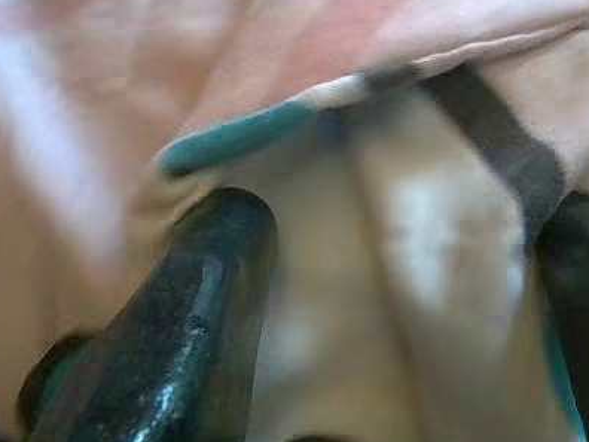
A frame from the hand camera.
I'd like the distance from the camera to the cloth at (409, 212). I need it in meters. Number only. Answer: 0.092
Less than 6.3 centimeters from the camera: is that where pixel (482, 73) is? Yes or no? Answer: No.
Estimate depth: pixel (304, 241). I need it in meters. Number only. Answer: 0.099
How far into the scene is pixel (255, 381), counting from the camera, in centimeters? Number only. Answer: 9.5
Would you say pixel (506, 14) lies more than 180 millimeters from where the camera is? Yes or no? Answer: No.
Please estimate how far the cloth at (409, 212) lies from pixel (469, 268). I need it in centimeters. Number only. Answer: 1.3
